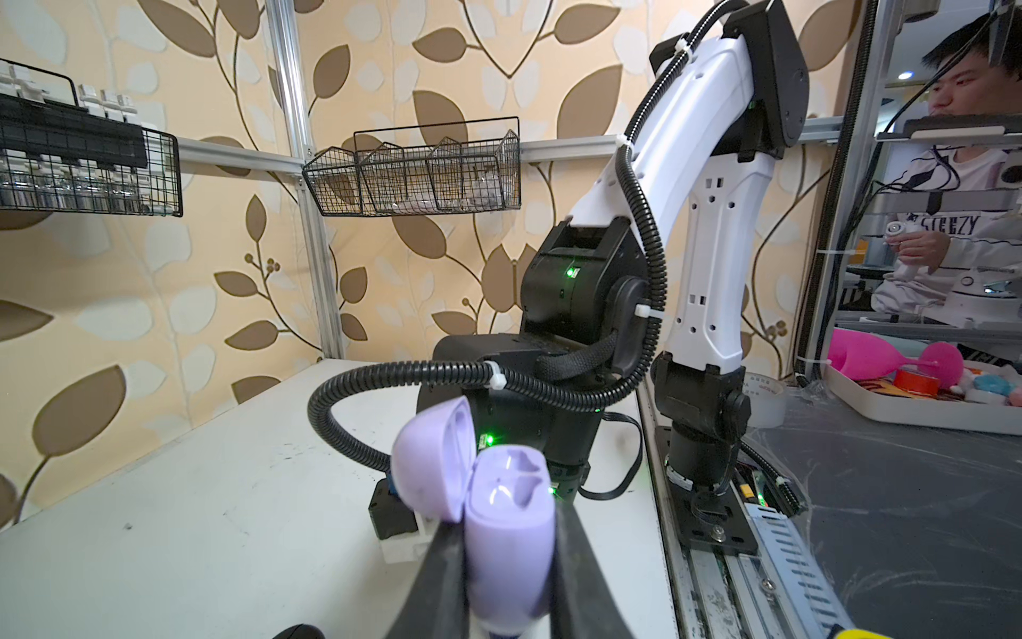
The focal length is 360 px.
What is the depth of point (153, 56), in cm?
54.0
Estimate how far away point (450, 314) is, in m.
0.822
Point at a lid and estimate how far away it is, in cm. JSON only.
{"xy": [434, 444], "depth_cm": 7.9}
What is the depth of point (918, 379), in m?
0.584
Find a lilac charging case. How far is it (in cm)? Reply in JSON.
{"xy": [491, 486], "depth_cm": 8.1}
